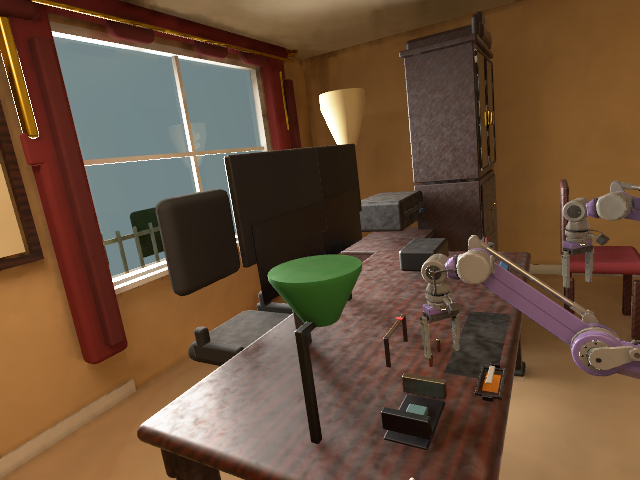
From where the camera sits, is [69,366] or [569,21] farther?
[569,21]

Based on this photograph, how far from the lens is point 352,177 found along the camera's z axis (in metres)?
2.186

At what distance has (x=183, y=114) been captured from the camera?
3529 mm

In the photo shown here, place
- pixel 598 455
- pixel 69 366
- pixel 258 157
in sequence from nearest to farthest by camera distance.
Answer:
pixel 258 157, pixel 598 455, pixel 69 366

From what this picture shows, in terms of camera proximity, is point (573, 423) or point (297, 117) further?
point (297, 117)

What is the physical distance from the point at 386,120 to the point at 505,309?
3485 mm

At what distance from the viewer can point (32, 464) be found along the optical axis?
2.376 meters

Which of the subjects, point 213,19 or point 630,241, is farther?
point 630,241

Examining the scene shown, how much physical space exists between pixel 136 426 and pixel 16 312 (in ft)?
3.310

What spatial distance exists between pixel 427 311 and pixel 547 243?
3846 mm

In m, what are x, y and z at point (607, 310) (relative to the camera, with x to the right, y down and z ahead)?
(2.381, 0.584, 3.352)

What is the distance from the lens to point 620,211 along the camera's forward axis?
1.167 m

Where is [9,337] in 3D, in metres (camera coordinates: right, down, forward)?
(-1.804, 0.566, 2.351)

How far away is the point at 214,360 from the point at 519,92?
3.870 meters

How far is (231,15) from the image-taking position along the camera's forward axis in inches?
130.61

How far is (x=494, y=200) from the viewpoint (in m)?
4.054

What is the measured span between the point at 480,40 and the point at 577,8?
1.306 metres

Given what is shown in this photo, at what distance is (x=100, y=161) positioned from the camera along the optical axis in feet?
9.362

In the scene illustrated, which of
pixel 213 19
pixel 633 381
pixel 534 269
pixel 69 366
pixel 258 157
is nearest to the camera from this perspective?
pixel 258 157

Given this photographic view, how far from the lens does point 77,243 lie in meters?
2.524

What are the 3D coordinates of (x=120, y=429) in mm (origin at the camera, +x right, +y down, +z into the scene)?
(-1282, 1218, 2600)

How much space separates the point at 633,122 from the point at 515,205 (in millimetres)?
1229

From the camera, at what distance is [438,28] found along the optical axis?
14.117 feet
